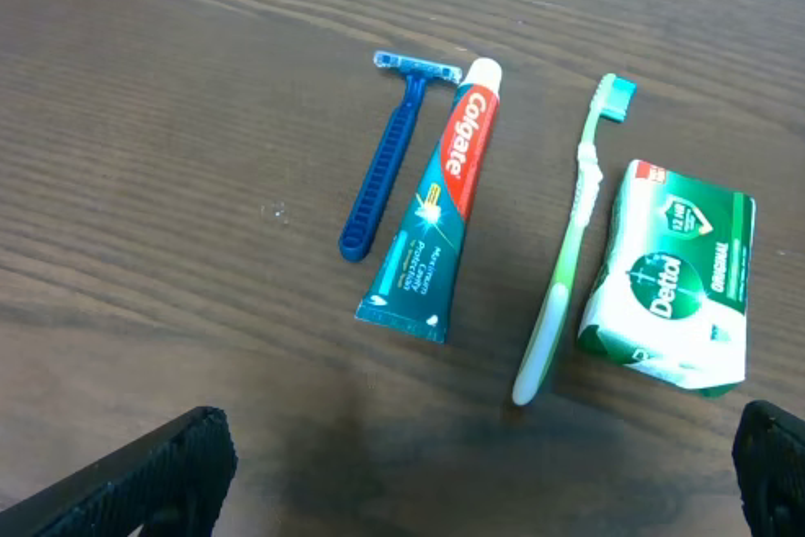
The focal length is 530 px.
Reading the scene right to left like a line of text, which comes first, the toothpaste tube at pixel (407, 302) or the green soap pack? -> the green soap pack
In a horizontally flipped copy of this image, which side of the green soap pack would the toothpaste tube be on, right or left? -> right
